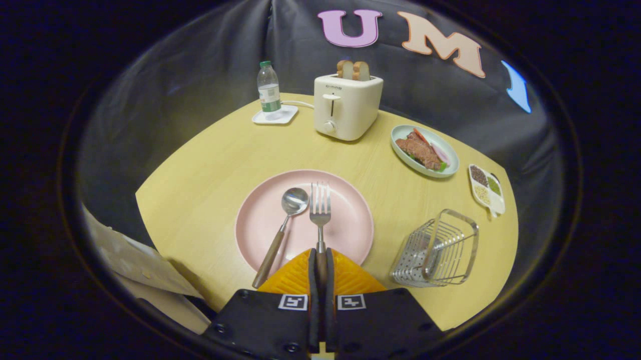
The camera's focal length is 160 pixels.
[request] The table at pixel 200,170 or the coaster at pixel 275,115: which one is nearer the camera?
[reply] Pretty sure it's the table.
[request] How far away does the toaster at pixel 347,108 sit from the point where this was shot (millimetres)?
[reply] It's about 313 mm away.
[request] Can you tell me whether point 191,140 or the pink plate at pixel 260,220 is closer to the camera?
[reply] The nearer one is the pink plate at pixel 260,220.
